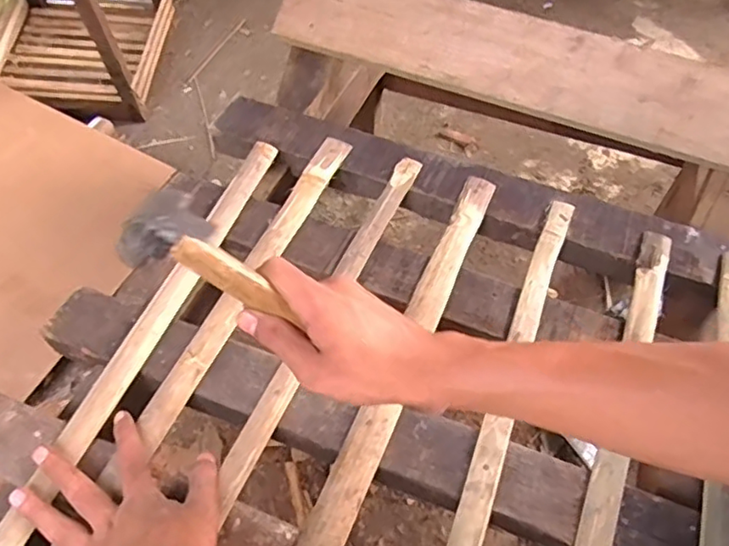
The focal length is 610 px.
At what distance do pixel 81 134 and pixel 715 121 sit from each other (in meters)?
0.95

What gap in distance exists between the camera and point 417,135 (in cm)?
115.8

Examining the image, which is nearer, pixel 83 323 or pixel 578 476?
pixel 578 476

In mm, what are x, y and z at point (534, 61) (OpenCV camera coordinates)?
(182, -227, 642)

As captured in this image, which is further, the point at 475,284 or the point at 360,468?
the point at 475,284

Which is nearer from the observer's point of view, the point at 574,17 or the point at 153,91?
the point at 153,91

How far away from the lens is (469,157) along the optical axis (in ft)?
3.78

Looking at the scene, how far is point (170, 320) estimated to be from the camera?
1.797 feet

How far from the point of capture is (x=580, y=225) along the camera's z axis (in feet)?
2.00

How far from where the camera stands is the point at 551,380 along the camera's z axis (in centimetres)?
34.2

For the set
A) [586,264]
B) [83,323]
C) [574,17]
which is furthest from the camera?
[574,17]

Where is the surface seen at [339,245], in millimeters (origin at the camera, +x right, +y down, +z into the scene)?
(-24, -27, 596)

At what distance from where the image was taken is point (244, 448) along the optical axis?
484 millimetres

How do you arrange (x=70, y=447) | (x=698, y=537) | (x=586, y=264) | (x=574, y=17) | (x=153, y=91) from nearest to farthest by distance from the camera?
(x=698, y=537) → (x=70, y=447) → (x=586, y=264) → (x=153, y=91) → (x=574, y=17)

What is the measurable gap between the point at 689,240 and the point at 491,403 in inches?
14.45

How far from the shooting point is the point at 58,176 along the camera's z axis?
994 mm

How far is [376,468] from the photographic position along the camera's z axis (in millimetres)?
471

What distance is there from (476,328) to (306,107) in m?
0.36

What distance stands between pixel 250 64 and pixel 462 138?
492 millimetres

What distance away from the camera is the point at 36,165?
99.9 centimetres

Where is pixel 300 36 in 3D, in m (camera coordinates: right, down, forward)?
(-0.074, -0.275, 0.704)

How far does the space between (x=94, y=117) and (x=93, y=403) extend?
2.639 feet

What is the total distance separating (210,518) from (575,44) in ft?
1.88
